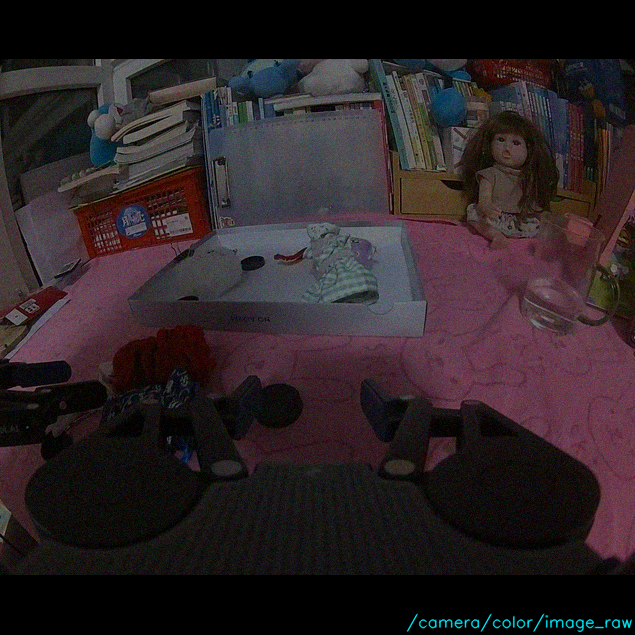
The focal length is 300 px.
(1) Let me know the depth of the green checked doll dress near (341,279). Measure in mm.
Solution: 233 mm.
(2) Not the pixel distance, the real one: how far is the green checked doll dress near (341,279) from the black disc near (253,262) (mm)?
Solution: 190 mm.
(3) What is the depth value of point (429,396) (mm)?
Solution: 185 mm.
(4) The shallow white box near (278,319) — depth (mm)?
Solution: 248 mm.
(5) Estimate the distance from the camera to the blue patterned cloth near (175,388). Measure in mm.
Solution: 161 mm.
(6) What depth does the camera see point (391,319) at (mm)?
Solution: 228 mm.
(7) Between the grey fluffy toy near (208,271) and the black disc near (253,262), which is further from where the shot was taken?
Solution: The black disc.
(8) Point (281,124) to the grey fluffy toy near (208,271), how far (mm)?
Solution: 329 mm.
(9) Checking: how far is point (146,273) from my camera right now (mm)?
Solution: 432 mm.
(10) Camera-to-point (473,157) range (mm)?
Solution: 412 mm.
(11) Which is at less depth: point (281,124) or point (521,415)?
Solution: Point (521,415).
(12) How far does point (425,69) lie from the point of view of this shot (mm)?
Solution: 418 mm.
